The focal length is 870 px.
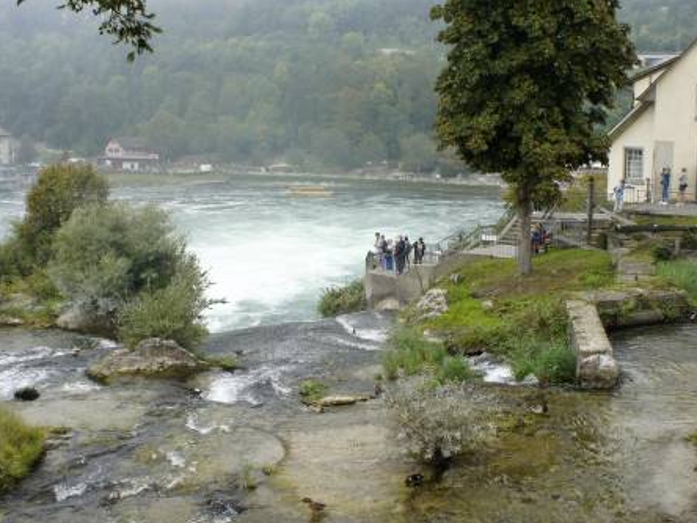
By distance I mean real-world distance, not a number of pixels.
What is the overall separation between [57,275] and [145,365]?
33.7 feet

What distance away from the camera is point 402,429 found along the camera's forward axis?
12691mm

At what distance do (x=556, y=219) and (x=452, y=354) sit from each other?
655 inches

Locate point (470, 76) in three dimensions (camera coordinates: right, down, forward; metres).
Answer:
(3.25, -4.93, 23.14)

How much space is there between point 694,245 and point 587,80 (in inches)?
335

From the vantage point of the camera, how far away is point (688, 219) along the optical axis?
31.0m

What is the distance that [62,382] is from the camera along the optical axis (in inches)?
757

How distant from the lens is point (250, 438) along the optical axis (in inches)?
562

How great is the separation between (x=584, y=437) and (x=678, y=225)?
18870mm

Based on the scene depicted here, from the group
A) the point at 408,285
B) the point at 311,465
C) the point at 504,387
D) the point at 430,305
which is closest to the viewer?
the point at 311,465

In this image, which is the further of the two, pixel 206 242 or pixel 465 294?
pixel 206 242

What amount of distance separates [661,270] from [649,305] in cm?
317

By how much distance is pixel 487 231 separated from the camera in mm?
37657

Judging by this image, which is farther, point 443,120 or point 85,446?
point 443,120

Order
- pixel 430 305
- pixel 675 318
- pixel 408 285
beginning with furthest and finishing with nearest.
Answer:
pixel 408 285
pixel 430 305
pixel 675 318

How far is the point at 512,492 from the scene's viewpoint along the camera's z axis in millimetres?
11164

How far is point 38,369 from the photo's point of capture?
21.0 m

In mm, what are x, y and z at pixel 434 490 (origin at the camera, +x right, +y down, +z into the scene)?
(1124, 2999, 11378)

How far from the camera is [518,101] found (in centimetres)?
2269

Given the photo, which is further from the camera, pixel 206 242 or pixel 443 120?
pixel 206 242

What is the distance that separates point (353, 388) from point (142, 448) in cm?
517

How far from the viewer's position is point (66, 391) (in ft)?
59.6

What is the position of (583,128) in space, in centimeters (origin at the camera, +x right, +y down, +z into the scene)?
(645, -366, 2368)
